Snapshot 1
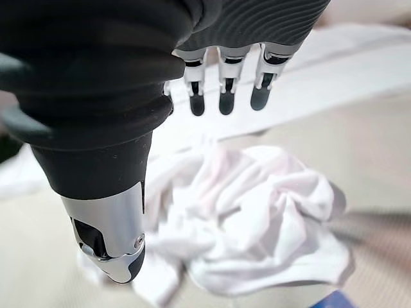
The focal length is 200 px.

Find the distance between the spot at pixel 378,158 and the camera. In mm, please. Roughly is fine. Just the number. 229
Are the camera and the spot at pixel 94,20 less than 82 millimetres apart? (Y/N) Y
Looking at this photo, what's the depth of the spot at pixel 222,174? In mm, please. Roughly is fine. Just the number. 236
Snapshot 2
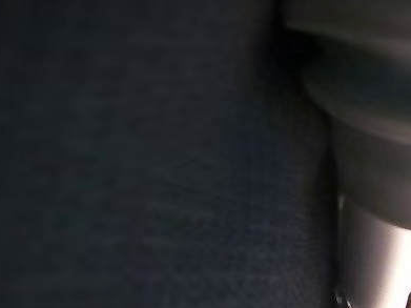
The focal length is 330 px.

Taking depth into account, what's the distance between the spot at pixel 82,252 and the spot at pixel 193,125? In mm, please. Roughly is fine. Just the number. 28
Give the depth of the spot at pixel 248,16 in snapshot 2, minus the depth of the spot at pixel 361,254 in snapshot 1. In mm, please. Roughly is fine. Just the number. -97
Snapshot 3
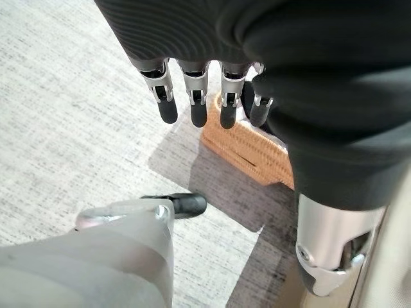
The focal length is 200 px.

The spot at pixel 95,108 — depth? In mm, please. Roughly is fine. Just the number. 576
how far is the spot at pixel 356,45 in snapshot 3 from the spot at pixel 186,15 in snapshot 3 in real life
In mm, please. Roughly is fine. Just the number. 50
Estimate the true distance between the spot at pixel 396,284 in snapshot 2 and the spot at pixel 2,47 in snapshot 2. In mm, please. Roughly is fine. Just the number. 86
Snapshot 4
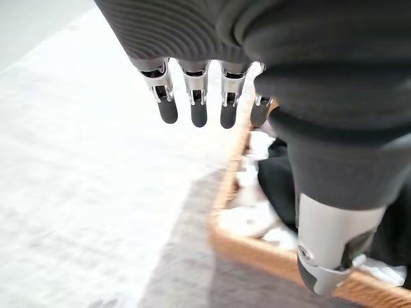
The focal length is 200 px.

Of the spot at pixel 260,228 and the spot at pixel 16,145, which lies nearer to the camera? spot at pixel 260,228
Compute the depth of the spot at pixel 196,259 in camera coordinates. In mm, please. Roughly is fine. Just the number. 411
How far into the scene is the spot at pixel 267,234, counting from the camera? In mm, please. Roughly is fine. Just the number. 260
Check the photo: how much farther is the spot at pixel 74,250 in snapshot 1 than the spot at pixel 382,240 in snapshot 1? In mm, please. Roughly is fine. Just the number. 93
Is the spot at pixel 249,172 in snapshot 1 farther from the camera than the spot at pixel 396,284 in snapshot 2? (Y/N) Y
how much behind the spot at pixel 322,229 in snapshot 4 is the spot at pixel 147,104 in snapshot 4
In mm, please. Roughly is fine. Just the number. 554
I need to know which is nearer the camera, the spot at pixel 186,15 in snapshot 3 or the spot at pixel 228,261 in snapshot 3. spot at pixel 186,15 in snapshot 3
